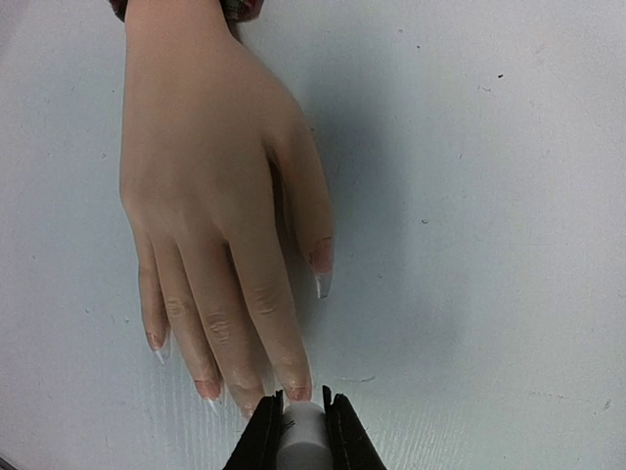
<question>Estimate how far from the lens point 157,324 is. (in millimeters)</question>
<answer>The range from the camera to point 157,324 is 137 mm.</answer>
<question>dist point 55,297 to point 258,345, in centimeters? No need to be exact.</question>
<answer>Point 258,345 lies at a distance from point 55,297 of about 13 cm.</answer>
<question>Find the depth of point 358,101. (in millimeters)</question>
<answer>Measured from the camera, point 358,101 is 147 mm away.</answer>
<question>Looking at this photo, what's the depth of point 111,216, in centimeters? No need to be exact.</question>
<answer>Along the camera's viewing axis, point 111,216 is 15 cm out.</answer>
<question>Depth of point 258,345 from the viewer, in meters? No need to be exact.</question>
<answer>The distance between the lens and point 258,345 is 0.12 m.</answer>
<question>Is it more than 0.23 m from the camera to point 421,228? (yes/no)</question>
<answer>No.</answer>
